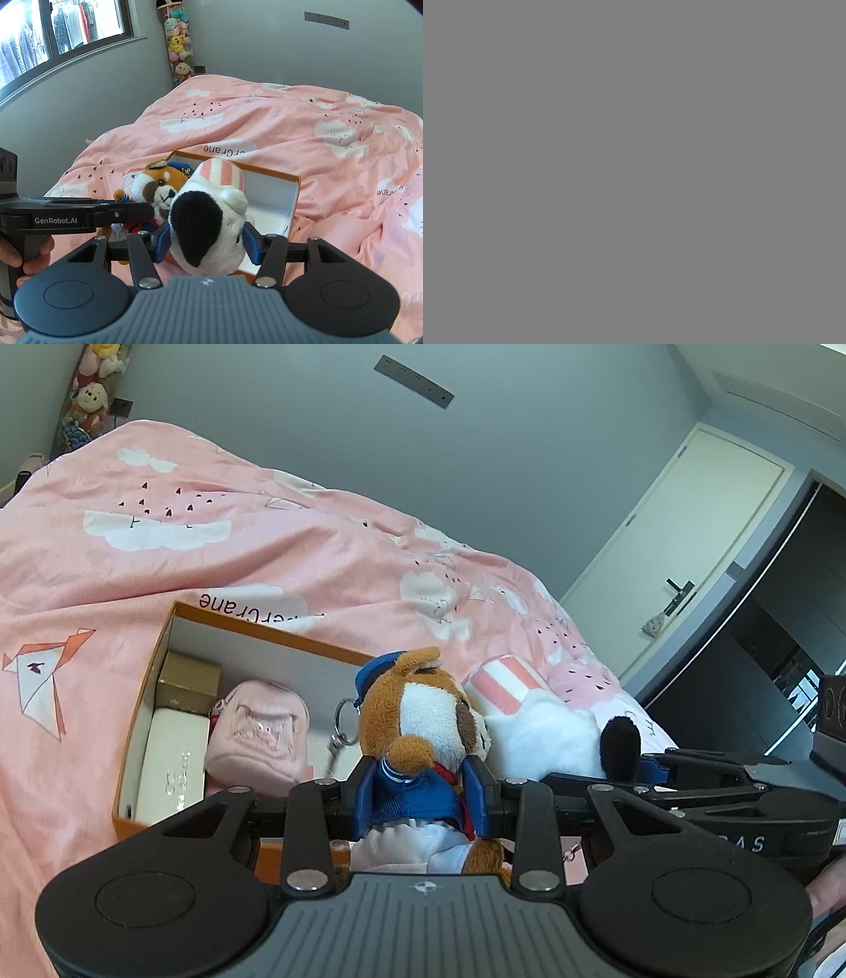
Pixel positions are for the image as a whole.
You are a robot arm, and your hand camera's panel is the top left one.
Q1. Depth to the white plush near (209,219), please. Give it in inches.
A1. Approximately 4.6 in

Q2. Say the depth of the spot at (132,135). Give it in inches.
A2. Approximately 24.4 in

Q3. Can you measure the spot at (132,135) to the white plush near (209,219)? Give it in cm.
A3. Approximately 58.5 cm

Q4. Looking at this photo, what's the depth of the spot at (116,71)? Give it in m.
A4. Approximately 1.387 m

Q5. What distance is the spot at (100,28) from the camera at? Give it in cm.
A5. Approximately 121.5 cm

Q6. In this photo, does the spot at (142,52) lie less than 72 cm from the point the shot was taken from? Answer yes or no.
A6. No

